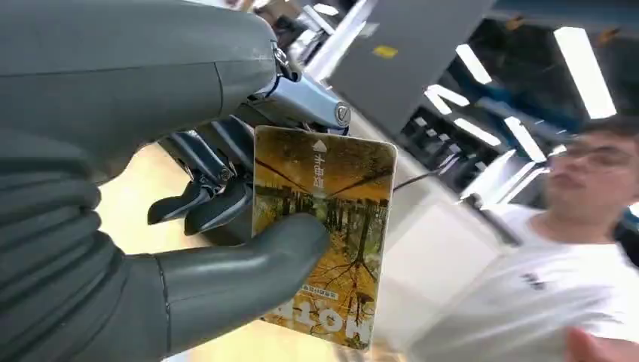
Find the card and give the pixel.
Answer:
(349, 245)

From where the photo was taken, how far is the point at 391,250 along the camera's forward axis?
40.6cm
